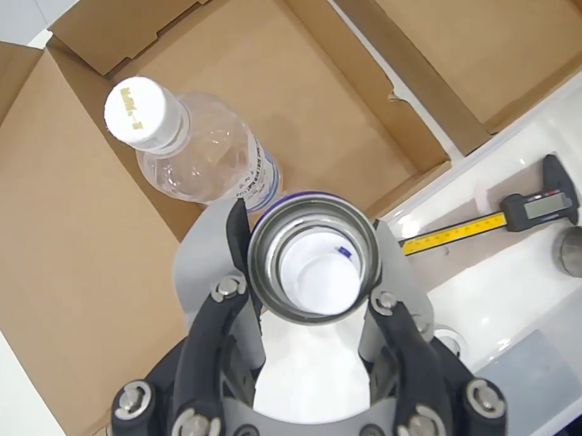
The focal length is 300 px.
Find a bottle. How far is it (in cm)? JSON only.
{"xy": [195, 151], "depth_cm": 16.0}
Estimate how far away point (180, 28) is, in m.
0.309
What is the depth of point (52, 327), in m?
0.298
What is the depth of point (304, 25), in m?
0.303
